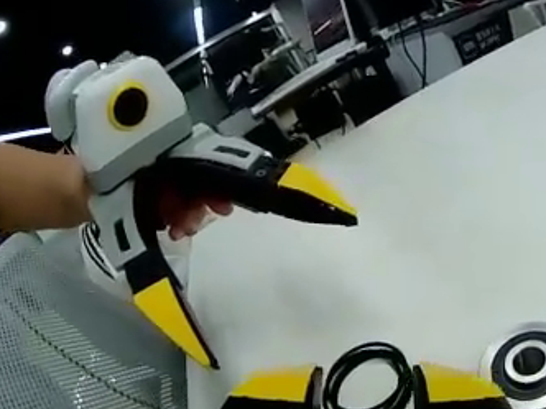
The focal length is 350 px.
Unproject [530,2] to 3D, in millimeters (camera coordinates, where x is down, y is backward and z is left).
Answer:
(-1225, -1363, -1421)

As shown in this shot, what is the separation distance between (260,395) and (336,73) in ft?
2.21

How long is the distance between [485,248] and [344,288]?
0.10 m

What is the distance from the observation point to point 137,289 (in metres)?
0.17

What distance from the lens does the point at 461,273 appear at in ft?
0.58

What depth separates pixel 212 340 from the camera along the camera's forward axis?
273 mm

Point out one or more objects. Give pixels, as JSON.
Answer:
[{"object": "rings", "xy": [369, 381]}]

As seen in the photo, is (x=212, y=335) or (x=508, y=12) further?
(x=508, y=12)

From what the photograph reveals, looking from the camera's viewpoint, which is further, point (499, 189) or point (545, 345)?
point (499, 189)

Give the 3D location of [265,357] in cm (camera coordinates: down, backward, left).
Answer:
(10.3, -22.1, 0.9)

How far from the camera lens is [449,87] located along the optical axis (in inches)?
19.45

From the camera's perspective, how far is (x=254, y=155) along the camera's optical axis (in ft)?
0.71

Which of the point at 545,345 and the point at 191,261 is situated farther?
the point at 191,261

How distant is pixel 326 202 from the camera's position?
0.19 meters

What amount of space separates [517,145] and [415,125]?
0.628 ft

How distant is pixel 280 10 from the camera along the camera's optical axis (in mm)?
4450

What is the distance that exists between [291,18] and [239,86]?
182.8 cm

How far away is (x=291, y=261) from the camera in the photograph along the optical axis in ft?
1.02
